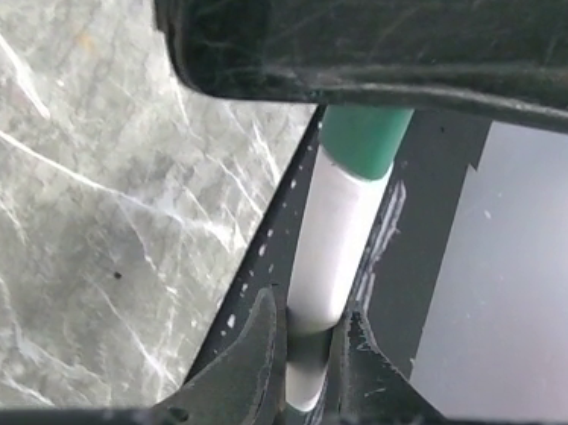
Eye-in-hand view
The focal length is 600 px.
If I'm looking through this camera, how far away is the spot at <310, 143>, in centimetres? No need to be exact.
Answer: 33cm
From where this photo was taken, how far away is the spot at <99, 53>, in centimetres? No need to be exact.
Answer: 27cm
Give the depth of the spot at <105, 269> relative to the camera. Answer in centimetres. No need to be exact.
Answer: 25cm
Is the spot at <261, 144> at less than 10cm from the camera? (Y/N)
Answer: N
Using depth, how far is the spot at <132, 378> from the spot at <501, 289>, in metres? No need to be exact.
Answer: 0.26m
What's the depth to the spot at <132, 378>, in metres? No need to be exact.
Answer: 0.25m
